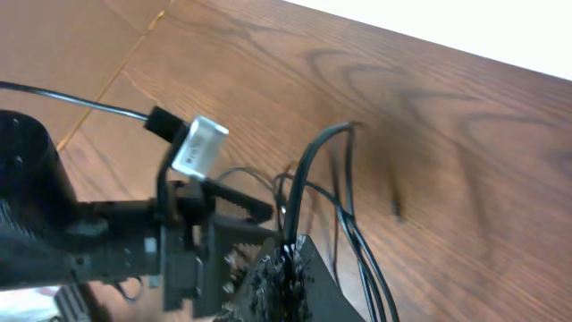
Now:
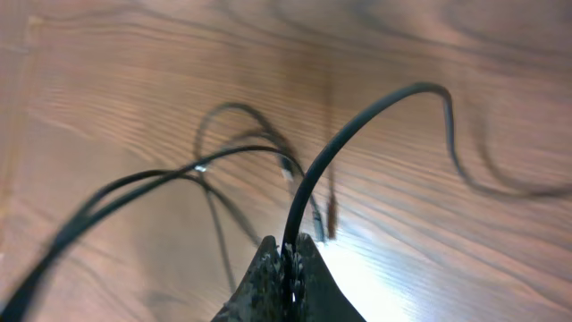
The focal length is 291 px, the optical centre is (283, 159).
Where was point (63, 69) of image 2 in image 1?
[167, 55]
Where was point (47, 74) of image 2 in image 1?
[152, 54]
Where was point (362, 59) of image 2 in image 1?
[396, 132]
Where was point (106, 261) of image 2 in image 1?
hidden
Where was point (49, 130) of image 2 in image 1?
[135, 94]
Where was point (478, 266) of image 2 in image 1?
[429, 304]
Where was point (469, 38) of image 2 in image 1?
[472, 145]
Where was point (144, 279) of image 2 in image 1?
hidden
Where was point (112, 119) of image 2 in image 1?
[191, 105]
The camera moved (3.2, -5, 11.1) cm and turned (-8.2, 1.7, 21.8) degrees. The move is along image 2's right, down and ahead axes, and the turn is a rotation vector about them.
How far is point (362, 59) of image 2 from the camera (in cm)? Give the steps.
In image 1: (396, 132)
Lens distortion: small
Without the rotation = (396, 132) rotated by (8.2, -1.7, -21.8) degrees = (364, 51)
Parallax in y = 51 - 59 = -8 px, too small to triangulate
Estimated depth: about 32.1 cm
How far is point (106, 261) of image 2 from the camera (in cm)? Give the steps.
In image 1: hidden, so can't triangulate
Estimated depth: about 50.7 cm
